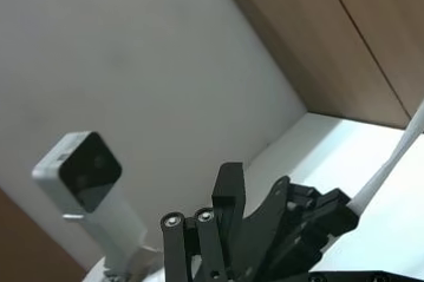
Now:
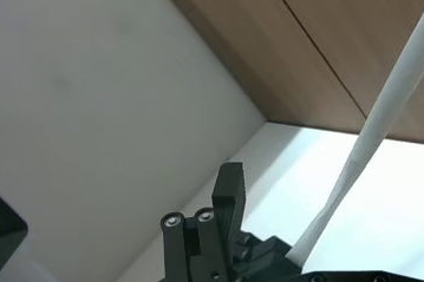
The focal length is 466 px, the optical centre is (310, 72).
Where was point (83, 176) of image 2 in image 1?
[135, 148]
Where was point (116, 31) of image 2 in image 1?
[174, 16]
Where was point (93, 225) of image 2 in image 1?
[141, 195]
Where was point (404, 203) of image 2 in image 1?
out of view
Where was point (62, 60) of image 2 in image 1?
[124, 40]
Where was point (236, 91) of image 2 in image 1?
[280, 81]
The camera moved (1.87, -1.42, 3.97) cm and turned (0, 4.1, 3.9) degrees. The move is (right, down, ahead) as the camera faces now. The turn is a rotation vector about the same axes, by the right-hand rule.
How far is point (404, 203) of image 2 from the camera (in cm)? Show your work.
Match in image 1: out of view, so can't triangulate
Depth by eye ≈ 59.4 cm
